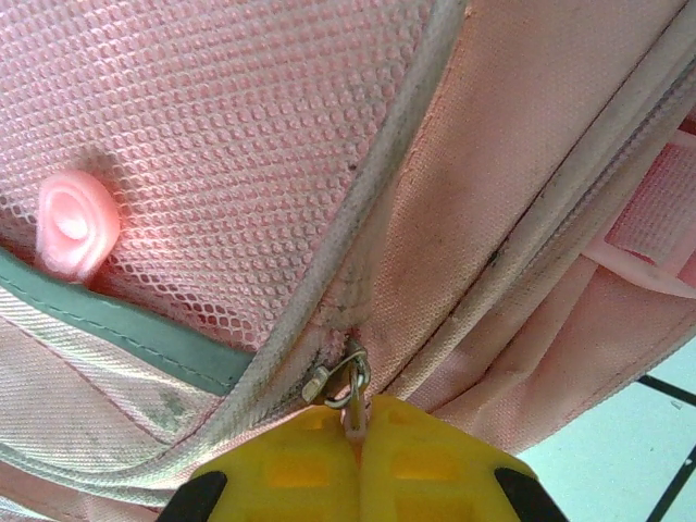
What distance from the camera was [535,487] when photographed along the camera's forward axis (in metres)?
0.059

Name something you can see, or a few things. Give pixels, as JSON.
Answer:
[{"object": "grey reflective strip", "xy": [121, 327]}]

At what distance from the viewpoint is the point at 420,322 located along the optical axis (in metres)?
0.105

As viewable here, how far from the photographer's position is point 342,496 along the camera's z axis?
57 millimetres

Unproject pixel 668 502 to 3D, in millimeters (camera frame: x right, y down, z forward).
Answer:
(120, 89, 160)

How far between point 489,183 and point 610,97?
31mm

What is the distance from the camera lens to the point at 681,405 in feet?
0.504

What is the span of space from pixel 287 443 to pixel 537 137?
0.273 feet

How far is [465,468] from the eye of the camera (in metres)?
0.064

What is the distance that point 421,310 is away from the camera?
10.5 cm

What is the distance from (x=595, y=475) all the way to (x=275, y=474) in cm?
15.7

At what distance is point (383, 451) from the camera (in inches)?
2.69

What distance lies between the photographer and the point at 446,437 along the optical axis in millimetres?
73

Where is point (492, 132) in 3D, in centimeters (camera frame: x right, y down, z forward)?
(3.3, -3.0, 9.7)

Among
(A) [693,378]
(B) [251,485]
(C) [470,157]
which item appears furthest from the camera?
(A) [693,378]

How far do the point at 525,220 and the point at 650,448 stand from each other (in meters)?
0.121

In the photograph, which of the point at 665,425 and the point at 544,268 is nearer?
the point at 544,268

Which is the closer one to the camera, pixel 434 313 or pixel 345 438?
pixel 345 438
